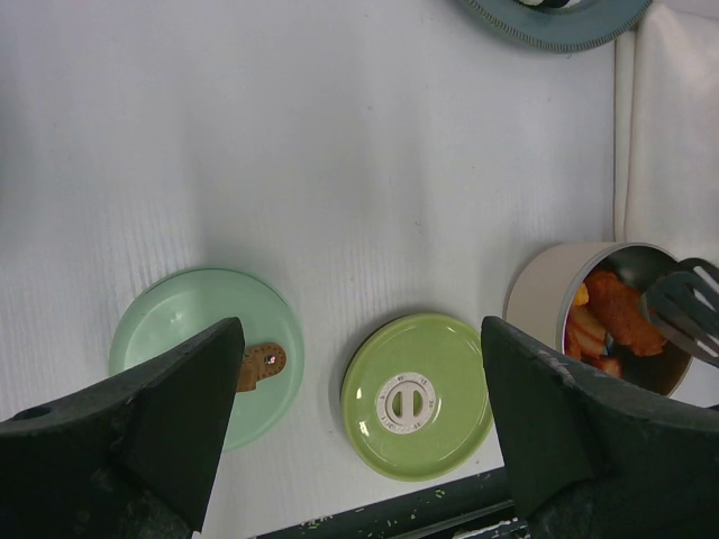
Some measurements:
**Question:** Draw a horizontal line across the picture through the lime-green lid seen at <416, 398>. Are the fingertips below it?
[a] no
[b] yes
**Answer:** a

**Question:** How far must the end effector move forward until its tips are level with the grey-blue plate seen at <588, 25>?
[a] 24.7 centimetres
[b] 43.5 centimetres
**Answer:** a

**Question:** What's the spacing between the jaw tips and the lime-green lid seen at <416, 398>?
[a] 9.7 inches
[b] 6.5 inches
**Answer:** b

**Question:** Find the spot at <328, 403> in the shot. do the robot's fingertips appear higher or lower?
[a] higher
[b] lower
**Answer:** a

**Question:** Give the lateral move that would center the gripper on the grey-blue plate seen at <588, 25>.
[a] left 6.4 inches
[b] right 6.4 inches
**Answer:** b

